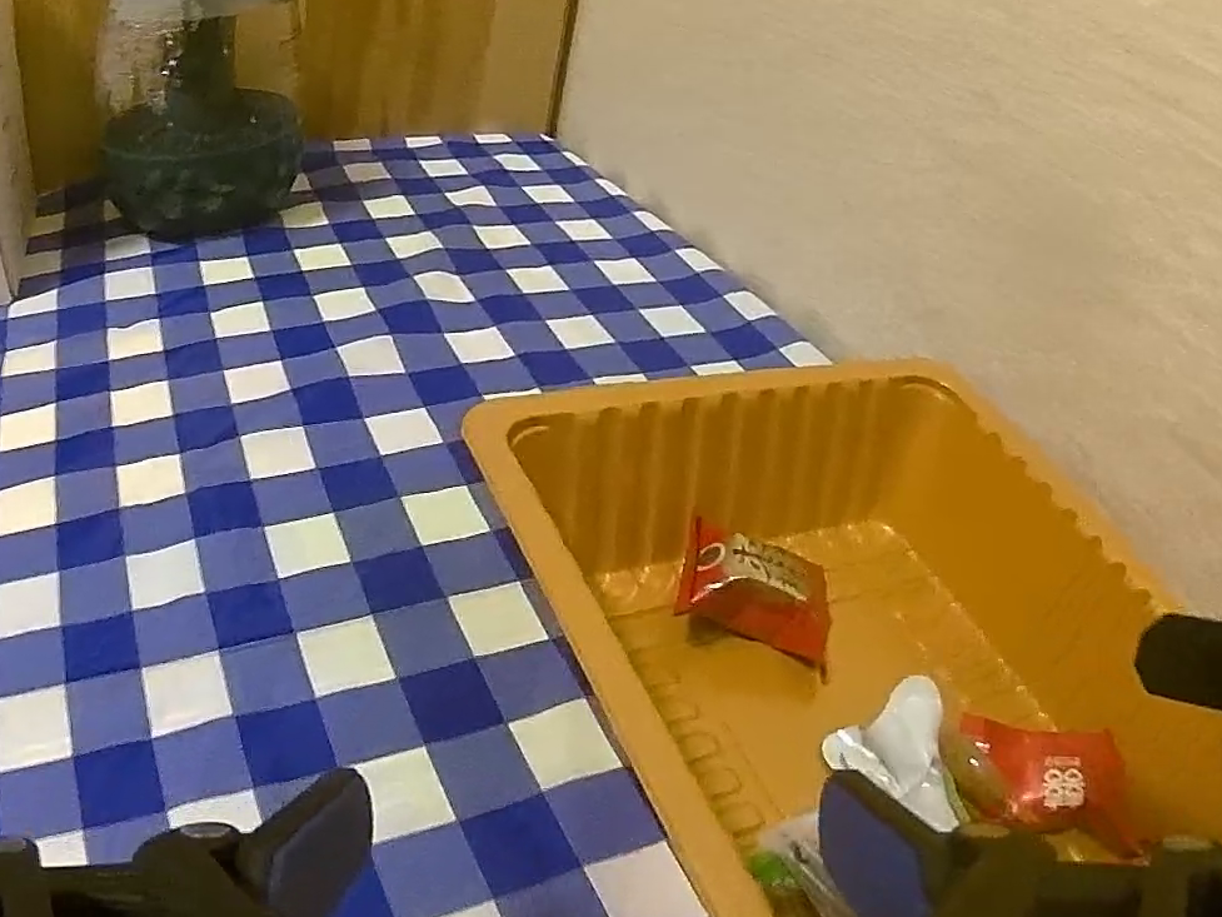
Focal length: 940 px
Query: In a coordinate system for this image where y increases upward, would the white wrapper get a higher y value than the green packet at pixel (x=799, y=893)?
Result: yes
Query: Relative to the white wrapper, is steering to the left a move away from or toward it?
Result: away from
Query: If the right half of the photo were blacked out, could you still see the white wrapper?
Result: no
Query: A tool is carried from the red candy at pixel (x=1043, y=775) straight over to the green packet at pixel (x=799, y=893). Does it head right or left in the picture?
Result: left
Query: To switch this shot from landscape to portrait, suppose you rotate it a quarter turn to the right, clockwise. Would the red candy at pixel (x=1043, y=775) then sit below or above the red packet at pixel (x=756, y=593)?
Result: below
